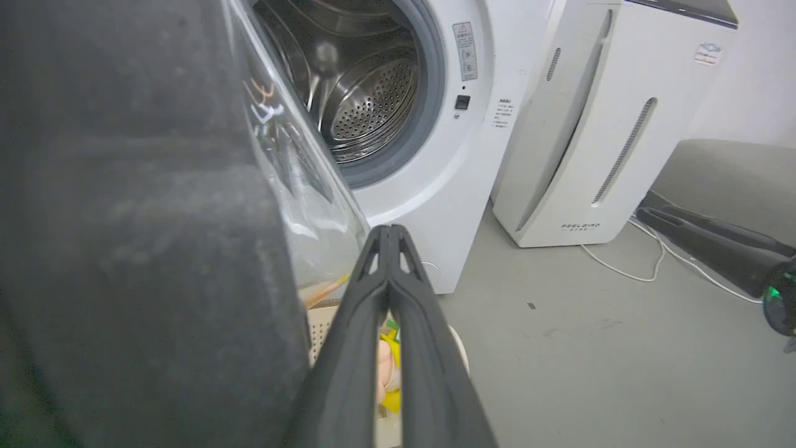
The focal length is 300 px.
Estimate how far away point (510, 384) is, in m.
0.611
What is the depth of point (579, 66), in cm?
70.0
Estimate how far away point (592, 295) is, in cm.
85.1
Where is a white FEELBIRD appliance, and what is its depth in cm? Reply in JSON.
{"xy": [597, 124], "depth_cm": 72.5}
